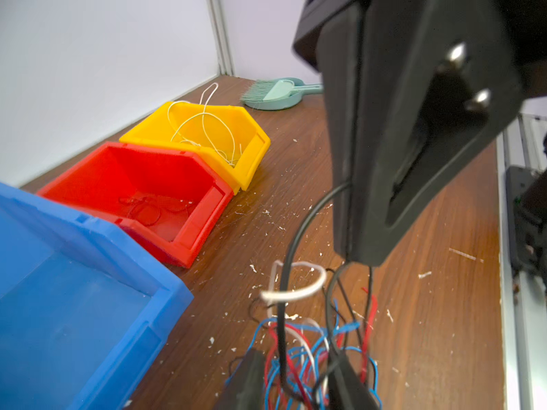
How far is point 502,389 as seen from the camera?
0.567ft

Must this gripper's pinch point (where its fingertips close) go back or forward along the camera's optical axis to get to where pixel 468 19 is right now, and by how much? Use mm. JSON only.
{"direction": "back", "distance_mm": 27}

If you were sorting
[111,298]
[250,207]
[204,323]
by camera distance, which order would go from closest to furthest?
[204,323]
[111,298]
[250,207]

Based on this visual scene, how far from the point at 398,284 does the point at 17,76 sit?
65.6cm

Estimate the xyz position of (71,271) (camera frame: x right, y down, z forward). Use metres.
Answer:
(-0.244, 0.076, 0.295)

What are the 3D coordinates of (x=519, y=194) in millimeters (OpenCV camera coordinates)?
(350, -14, 301)

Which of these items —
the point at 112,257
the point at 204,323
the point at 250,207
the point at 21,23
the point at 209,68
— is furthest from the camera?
the point at 209,68

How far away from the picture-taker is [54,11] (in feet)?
1.477

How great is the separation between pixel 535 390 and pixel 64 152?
77.7 cm

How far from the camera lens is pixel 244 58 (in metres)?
0.716

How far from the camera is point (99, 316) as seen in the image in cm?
25.2

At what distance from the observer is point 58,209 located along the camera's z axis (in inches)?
8.08

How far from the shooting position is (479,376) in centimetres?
18.1

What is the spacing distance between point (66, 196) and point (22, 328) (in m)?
0.138

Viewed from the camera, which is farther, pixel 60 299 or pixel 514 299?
pixel 60 299

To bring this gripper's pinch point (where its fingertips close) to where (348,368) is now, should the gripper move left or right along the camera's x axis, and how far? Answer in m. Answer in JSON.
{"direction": "right", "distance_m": 0.018}

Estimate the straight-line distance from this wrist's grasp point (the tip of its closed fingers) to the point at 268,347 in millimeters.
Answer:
143

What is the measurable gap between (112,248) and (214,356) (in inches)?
4.98

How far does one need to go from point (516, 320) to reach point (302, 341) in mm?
224

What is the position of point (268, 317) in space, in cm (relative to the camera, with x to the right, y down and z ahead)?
(-0.4, 11.1, 23.4)

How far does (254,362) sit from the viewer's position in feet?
0.259

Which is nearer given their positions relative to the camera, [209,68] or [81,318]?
[81,318]

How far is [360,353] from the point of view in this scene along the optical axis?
20.2 cm

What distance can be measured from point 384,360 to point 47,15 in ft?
2.262

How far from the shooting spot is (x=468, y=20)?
0.210 feet

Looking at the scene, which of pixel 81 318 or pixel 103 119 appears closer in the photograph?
pixel 81 318

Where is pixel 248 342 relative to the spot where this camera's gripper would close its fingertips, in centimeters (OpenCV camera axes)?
(-3.1, 6.9, 12.8)
